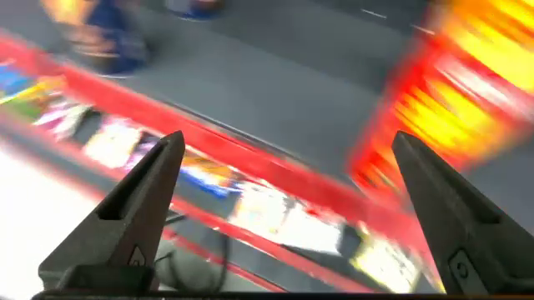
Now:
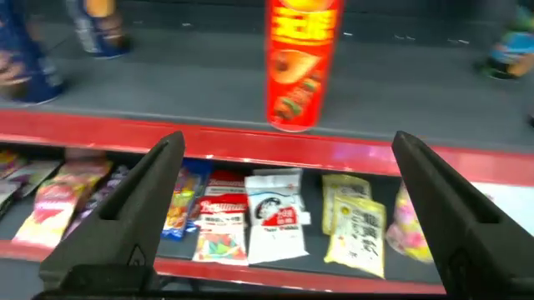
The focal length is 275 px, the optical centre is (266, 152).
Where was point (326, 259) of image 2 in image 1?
[352, 262]
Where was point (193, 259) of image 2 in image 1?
[229, 220]
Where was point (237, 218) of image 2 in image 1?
[278, 197]
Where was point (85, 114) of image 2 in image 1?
[162, 103]
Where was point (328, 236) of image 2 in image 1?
[360, 239]
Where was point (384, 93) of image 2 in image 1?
[501, 165]
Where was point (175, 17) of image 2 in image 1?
out of view
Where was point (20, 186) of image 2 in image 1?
hidden
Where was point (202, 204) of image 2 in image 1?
hidden
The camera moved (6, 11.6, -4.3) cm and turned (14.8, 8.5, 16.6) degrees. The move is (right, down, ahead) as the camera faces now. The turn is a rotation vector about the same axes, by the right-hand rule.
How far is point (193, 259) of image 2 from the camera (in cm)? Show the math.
Match in image 1: (229, 220)
Lens distortion: small
With the camera's turn undone = (229, 220) rotated by (-14.8, -8.5, -16.6) degrees = (216, 321)
Parallax in y = 321 − 259 = 62 px
Pixels from centre = 321 − 152 = 169 px
Depth = (focal length × move down − pixels from centre × move ahead) / parallax = (275 × 11.6 − 169 × (-4.3)) / 62 = (3190 − (-726.7)) / 62 = 3916.7 / 62 = 63.2 cm
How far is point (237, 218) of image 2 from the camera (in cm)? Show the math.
Match in image 1: (278, 197)
Lens distortion: small
With the camera's turn undone = (278, 197) rotated by (-14.8, -8.5, -16.6) degrees = (261, 274)
Parallax in y = 274 − 218 = 56 px
Pixels from centre = 274 − 152 = 122 px
Depth = (focal length × move down − pixels from centre × move ahead) / parallax = (275 × 11.6 − 122 × (-4.3)) / 56 = (3190 − (-524.6)) / 56 = 3714.6 / 56 = 66.3 cm
